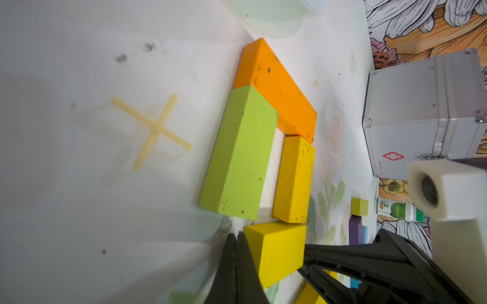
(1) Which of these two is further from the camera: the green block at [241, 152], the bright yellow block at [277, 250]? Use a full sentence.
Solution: Checking the green block at [241, 152] against the bright yellow block at [277, 250], the farther from the camera turns out to be the bright yellow block.
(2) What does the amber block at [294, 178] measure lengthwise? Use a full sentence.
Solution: Based on the photo, the length of the amber block at [294, 178] is estimated at 58 mm.
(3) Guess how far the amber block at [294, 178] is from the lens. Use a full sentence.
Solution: In this image, the depth of the amber block at [294, 178] is roughly 122 mm.
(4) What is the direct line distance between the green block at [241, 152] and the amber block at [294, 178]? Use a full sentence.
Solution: The distance of the green block at [241, 152] from the amber block at [294, 178] is about 58 mm.
